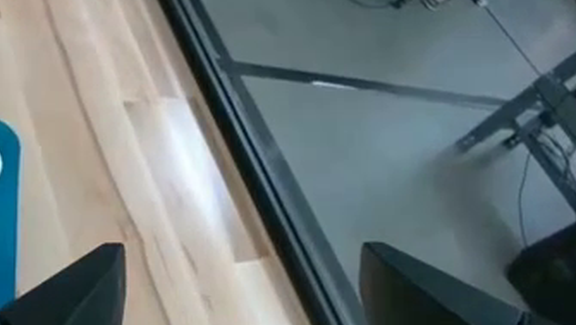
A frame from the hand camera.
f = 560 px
(1) Range to the spot at pixel (281, 12)? I need it in cm. Spell it out.
Solution: two hundred eighty-five centimetres
(2) depth from camera for the spot at pixel (26, 6)
I need it in cm. Spell it out.
Solution: forty-seven centimetres
(3) How far is the spot at pixel (404, 250) to the spot at pixel (281, 12)? I need it in cm. Spell it out.
Solution: one hundred thirty-four centimetres
